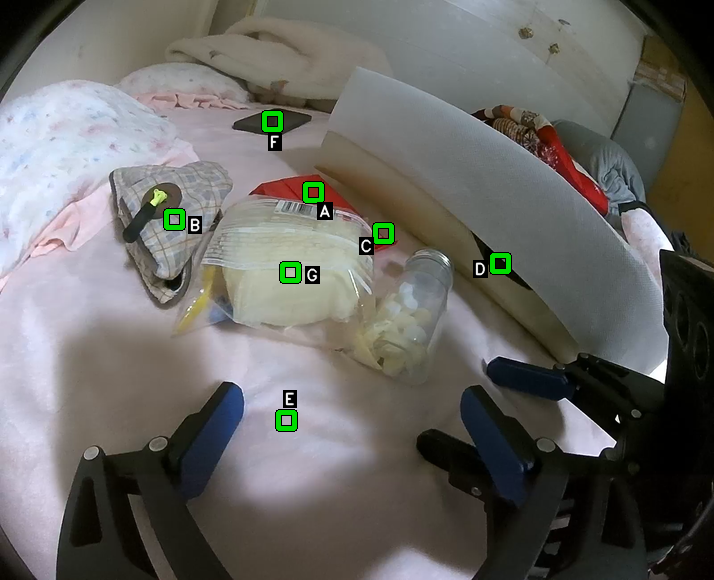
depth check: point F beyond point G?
Yep.
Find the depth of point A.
It's roughly 19.8 cm from the lens.
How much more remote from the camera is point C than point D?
4.6 cm behind.
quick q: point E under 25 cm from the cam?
Yep.
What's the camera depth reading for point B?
Somewhere near 10.7 cm.
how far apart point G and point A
The distance is about 12.2 cm.
